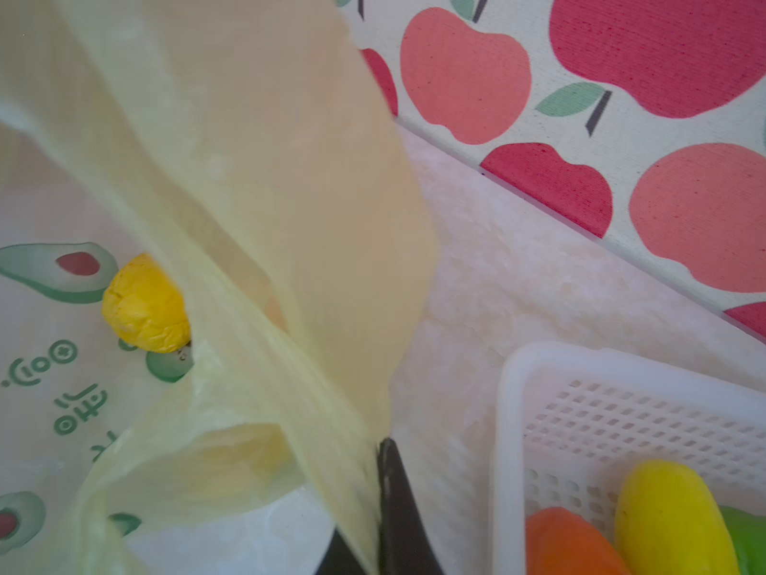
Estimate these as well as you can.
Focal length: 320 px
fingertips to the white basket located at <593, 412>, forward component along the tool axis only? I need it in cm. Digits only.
8.8
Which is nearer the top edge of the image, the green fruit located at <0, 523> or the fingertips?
the fingertips
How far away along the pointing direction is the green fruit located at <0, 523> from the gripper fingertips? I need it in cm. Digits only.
5.0
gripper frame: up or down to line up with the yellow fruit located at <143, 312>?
down
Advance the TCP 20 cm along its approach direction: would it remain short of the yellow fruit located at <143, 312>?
no
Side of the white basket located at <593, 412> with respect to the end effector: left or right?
right
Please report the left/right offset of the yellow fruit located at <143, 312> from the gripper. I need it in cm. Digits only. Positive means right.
-16.1
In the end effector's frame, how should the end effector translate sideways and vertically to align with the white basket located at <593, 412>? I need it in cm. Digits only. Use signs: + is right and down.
14.5, 8.5
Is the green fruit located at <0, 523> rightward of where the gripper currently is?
no
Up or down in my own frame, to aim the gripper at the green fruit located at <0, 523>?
down
